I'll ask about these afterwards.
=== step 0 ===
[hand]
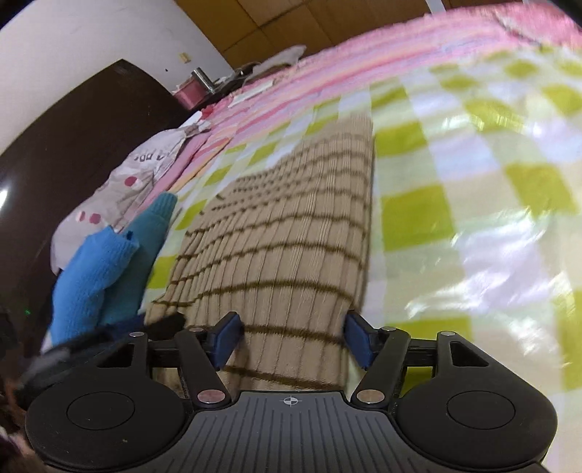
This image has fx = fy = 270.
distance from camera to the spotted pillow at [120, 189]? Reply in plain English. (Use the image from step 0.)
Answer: It's roughly 65.4 centimeters from the lens.
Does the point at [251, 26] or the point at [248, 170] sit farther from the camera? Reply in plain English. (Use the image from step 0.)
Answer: The point at [251, 26] is the farther one.
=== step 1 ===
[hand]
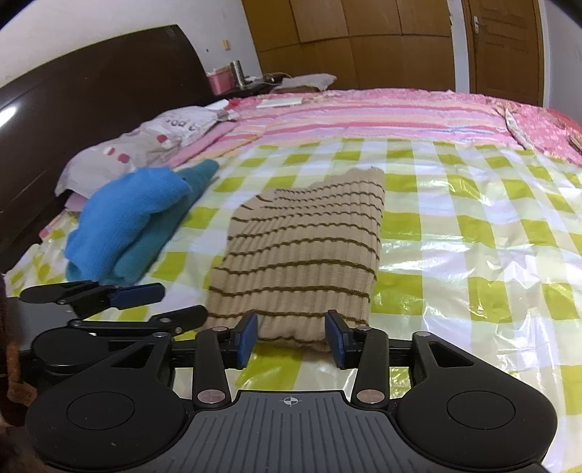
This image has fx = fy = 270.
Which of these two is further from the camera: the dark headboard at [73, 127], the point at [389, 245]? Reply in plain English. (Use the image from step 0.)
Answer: The dark headboard at [73, 127] lies farther out.
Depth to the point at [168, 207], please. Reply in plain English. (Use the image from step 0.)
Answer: The camera is 43.2 centimeters from the point at [168, 207].
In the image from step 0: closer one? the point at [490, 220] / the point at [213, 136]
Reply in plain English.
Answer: That's the point at [490, 220].
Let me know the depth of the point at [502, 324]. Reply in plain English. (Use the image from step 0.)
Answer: The depth is 11.5 centimeters.
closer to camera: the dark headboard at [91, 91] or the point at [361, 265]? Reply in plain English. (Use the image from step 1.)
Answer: The point at [361, 265] is the nearer one.
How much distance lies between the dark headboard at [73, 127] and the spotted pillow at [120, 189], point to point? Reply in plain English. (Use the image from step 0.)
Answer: approx 60.7 centimeters
